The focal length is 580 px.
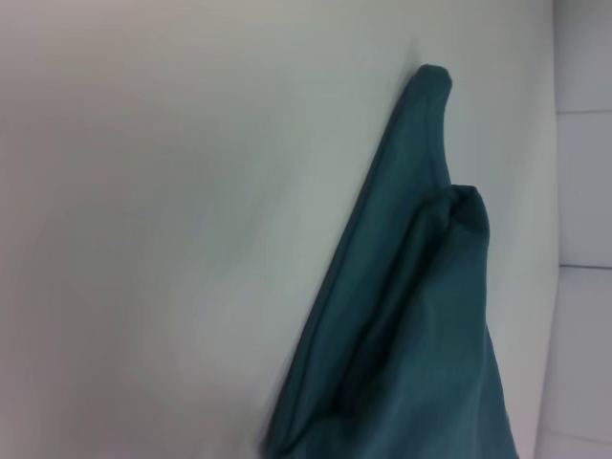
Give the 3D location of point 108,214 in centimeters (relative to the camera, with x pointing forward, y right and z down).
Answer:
(12.8, -4.2, -0.4)

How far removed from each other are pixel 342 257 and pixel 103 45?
14.2cm

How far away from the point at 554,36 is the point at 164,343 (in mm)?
952

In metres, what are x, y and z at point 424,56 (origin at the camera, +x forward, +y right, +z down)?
(0.331, 0.070, -0.100)

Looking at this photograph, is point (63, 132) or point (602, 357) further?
point (602, 357)

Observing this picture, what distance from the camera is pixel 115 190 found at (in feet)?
0.425

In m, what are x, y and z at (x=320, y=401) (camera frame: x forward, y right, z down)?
(0.228, 0.008, 0.066)

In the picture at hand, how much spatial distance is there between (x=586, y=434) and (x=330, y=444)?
0.925 meters

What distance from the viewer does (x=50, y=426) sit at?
0.118 metres

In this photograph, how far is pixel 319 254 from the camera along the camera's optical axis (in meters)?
0.224

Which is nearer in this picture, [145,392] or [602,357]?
[145,392]

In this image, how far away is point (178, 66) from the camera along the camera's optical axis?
0.145 meters

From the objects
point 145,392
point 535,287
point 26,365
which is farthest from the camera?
point 535,287

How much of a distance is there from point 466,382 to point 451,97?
19.6 cm

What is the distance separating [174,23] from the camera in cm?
14.3

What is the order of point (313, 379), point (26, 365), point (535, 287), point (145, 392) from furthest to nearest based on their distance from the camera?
point (535, 287), point (313, 379), point (145, 392), point (26, 365)

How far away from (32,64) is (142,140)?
0.031m

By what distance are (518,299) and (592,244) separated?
532 mm

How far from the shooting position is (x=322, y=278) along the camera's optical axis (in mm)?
228

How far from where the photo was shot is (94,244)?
125 millimetres

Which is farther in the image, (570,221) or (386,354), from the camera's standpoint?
(570,221)

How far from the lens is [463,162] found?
1.405ft

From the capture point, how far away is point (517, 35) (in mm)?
614
